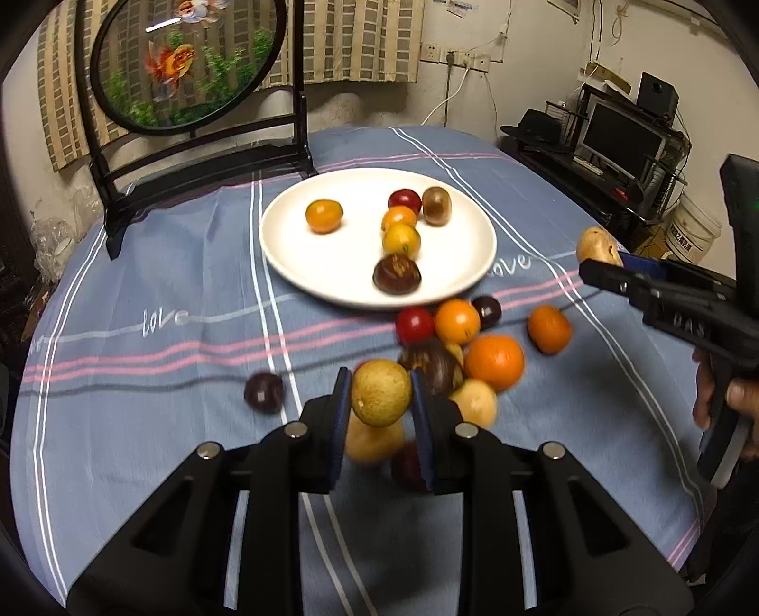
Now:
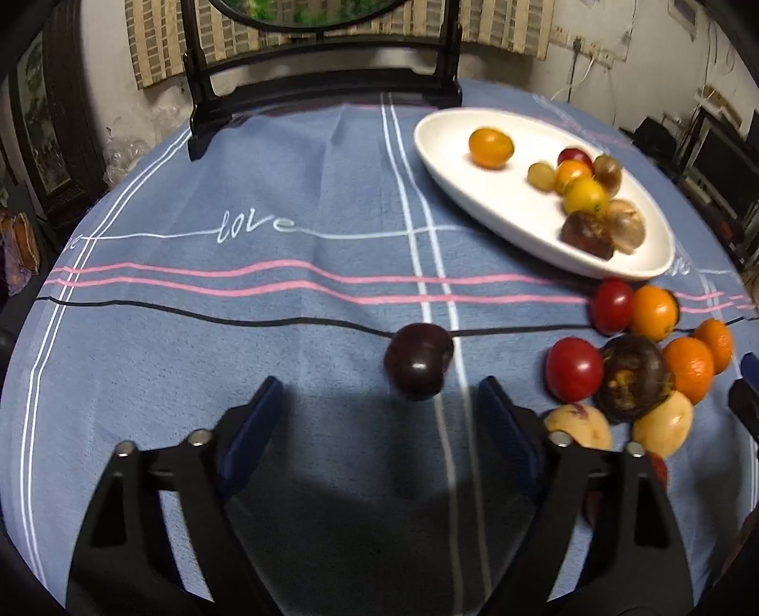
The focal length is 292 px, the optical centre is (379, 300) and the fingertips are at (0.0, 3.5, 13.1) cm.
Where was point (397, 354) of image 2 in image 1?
[249, 392]
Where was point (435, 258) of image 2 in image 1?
[276, 321]
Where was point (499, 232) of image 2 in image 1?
[316, 295]
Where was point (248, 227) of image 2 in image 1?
[160, 323]
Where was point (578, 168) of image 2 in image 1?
[400, 211]
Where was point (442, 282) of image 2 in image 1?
[280, 338]
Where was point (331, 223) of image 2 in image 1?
[211, 307]
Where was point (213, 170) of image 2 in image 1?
[129, 271]
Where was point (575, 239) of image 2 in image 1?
[379, 282]
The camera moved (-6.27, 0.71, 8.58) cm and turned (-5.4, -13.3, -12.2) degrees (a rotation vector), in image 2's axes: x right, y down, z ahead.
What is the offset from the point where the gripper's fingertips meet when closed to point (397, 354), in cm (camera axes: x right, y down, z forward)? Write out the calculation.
Match in image 1: (249, 392)
Lens distortion: too large to triangulate
Estimated depth ≈ 11.4 cm
Right of the camera = (x - centre x) · depth / focal length = (397 - 379) · 11.4 / 292 = 0.7 cm
Down from the camera = (y - centre y) · depth / focal length = (354 - 300) · 11.4 / 292 = 2.1 cm
Offset = (right, down, depth) - fingertips = (0.7, 2.1, 11.4) - (0.0, 3.5, 13.1) = (0.7, -1.4, -1.7) cm
Between the fingers? maybe
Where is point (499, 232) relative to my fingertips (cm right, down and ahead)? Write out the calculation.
Match in image 1: (316, 295)
Lens distortion: too large to triangulate
Estimated depth ≈ 15.7 cm
Right of the camera ≈ 7.0 cm
Down from the camera ≈ -4.0 cm
Offset = (right, down, depth) - fingertips = (7.0, -4.0, 15.7) - (0.0, 3.5, 13.1) = (7.0, -7.5, 2.6) cm
Between the fingers? no
